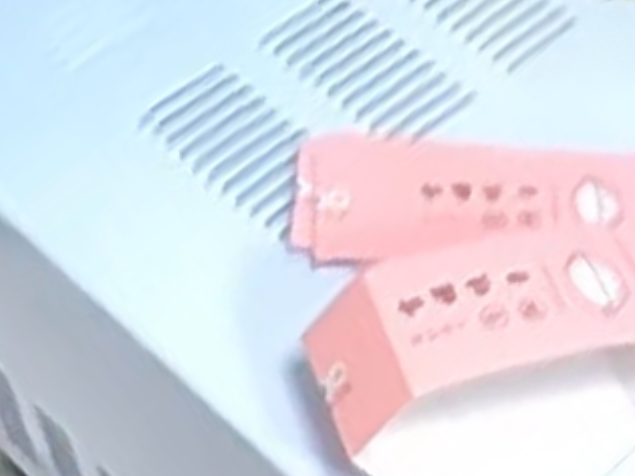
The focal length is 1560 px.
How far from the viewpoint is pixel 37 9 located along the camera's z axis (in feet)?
1.92

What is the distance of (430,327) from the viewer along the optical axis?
42.5cm

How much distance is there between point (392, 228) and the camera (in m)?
0.51

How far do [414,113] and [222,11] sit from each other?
85 mm

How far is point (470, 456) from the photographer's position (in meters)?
0.47

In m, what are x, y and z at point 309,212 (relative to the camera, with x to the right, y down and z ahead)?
(-0.002, -0.008, 0.511)

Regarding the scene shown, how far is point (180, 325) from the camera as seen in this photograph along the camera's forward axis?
49.7 cm

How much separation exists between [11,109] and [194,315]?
4.32 inches

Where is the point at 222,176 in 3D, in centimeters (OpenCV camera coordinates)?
(-3.1, -2.0, 53.2)

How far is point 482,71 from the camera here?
0.56 meters

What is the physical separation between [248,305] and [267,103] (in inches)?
3.41

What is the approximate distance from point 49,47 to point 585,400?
234 millimetres

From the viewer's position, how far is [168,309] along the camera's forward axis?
0.50 metres

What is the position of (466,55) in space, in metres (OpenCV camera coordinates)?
(0.054, -0.066, 0.563)

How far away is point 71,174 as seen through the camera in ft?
1.75

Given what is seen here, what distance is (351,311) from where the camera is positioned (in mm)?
436
